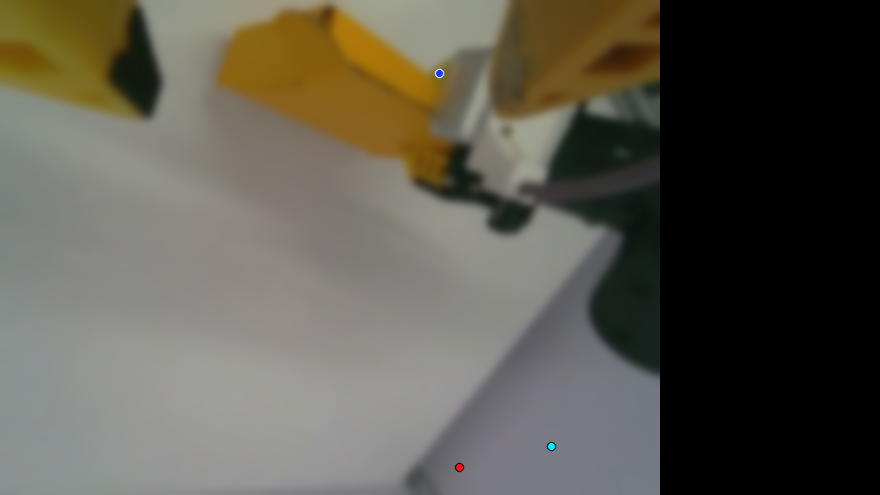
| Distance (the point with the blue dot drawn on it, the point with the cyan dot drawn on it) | 70cm. |
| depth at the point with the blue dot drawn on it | 22cm. |
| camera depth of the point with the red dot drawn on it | 76cm. |
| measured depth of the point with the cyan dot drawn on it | 67cm. |
